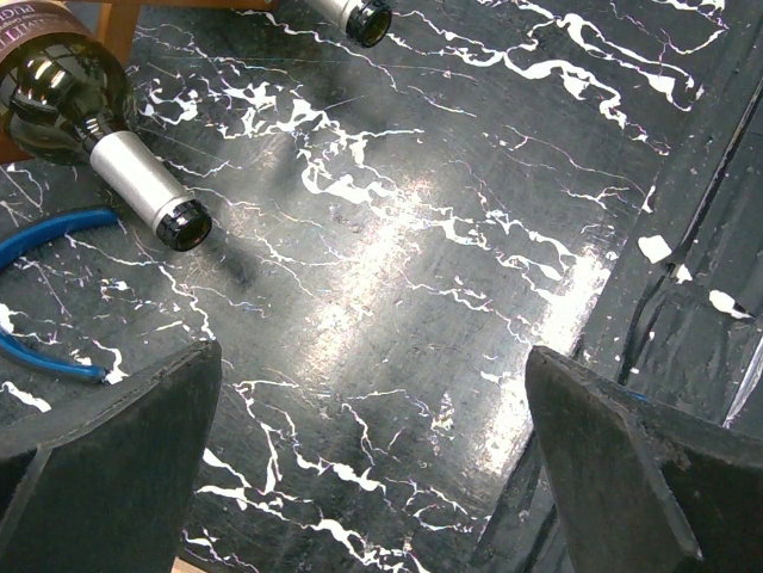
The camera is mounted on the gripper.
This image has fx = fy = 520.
how far apart the black cap located at (183, 227) and the bottle located at (42, 74)
(A) 109 mm
(B) 392 mm
(C) 207 mm
Answer:
(A)
How far is the bottle located at (42, 74) from where the picture was taken?
(A) 154 mm
(B) 265 mm
Answer:
(B)
From this vantage point, how far off is the black cap located at (183, 227)?
(A) 263 mm
(B) 130 mm
Answer:
(A)
